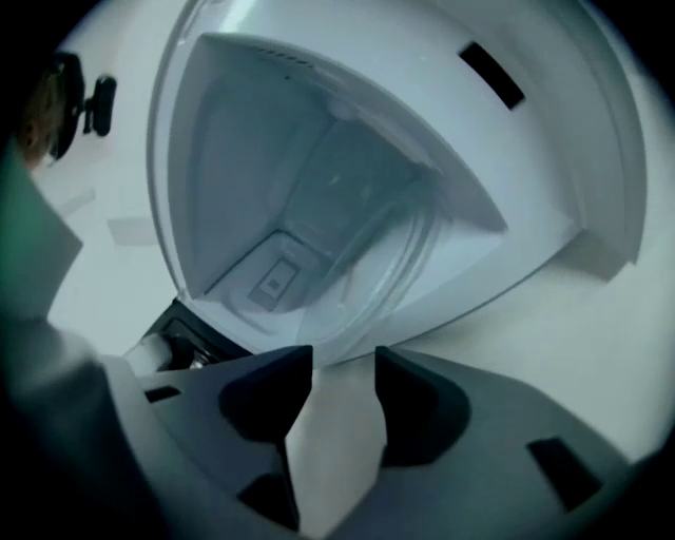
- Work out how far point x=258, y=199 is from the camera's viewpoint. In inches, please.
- 9.2 inches.
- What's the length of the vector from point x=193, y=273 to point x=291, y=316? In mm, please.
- 178 millimeters.
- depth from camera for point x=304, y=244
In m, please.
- 0.405 meters.
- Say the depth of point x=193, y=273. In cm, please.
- 16.0 centimeters.
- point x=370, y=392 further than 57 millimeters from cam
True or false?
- True.
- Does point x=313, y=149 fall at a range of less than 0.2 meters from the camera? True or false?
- False.
